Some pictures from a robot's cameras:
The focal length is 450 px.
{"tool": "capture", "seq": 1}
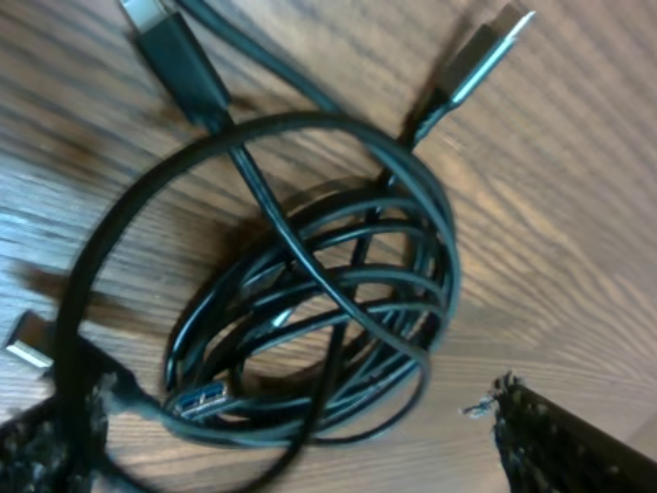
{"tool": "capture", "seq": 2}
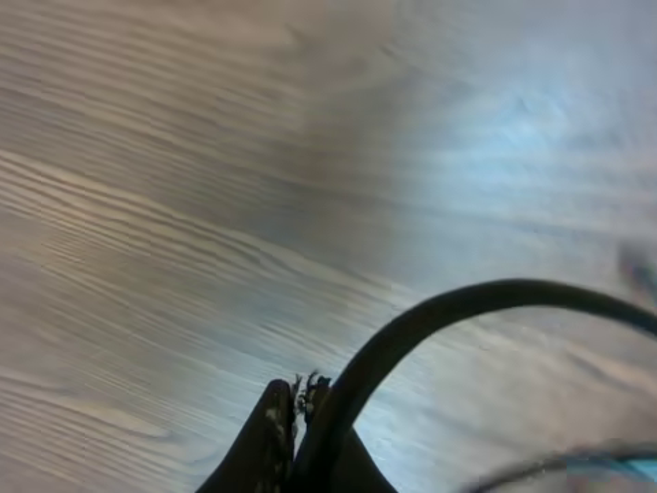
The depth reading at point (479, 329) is 28.0 centimetres.
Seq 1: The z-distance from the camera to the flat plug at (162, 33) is 9.4 centimetres.
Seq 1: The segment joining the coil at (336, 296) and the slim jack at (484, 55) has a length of 8.4 centimetres.
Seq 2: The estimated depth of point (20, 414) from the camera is 33.4 centimetres.
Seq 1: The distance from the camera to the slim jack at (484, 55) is 13.4 centimetres.
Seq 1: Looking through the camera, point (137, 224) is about 12.3 centimetres away.
